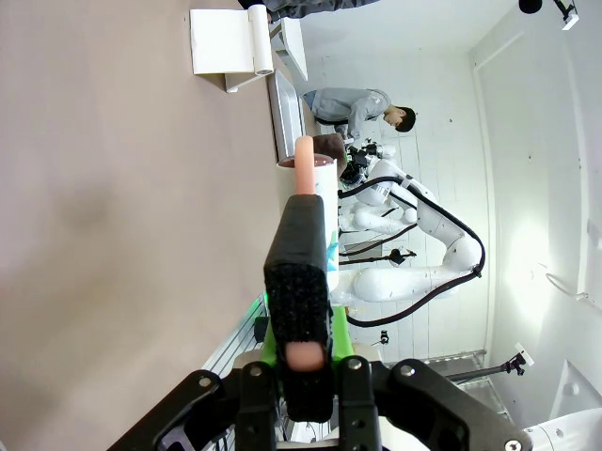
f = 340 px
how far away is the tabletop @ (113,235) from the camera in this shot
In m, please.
Approx. 0.240 meters
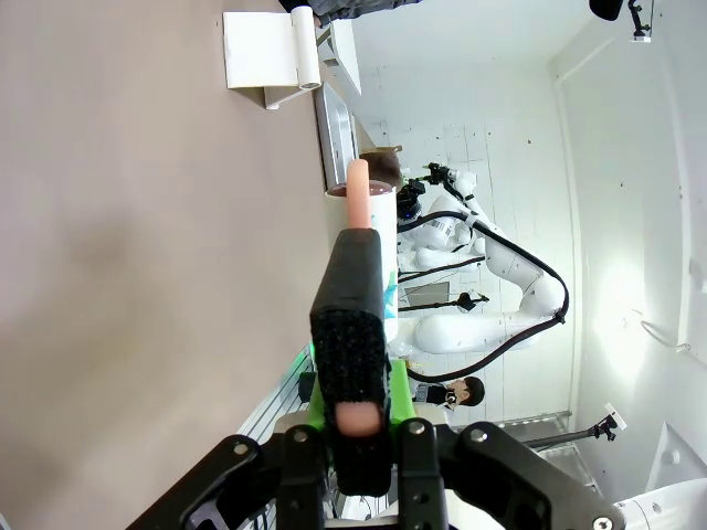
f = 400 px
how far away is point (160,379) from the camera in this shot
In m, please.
Approx. 0.260 meters
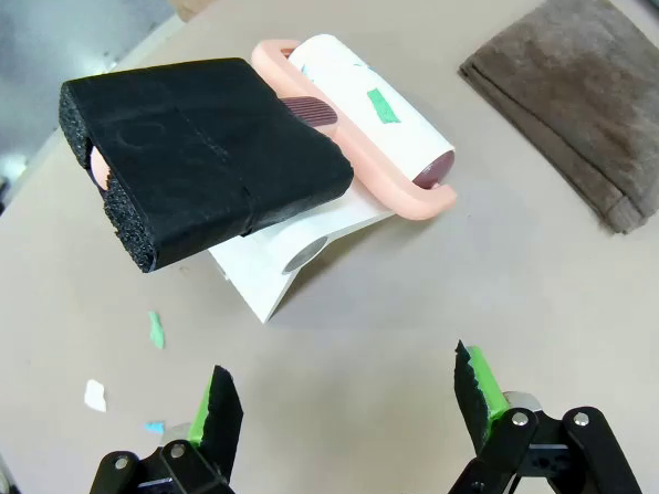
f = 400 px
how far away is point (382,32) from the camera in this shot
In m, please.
Approx. 0.267 meters
